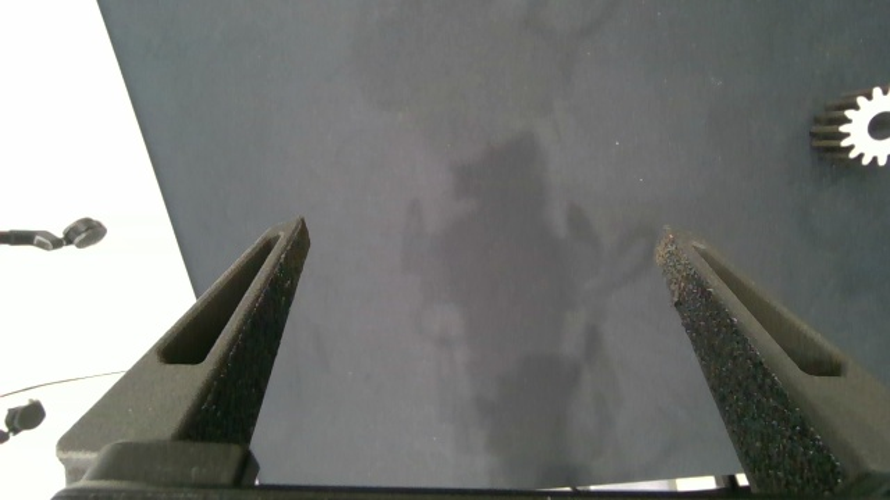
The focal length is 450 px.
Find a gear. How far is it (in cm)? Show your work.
Location: (844, 140)
Endpoints: (850, 95), (850, 161)
Apparent span = 161 − 95 = 66 px
Actual span ≈ 3.7 cm
Depth = focal length × actual span ÷ apparent span = 450 × 3.7 ÷ 66 = 25.2 cm
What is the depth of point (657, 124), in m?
0.281
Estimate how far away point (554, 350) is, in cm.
32.4
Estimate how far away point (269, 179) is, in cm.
31.9
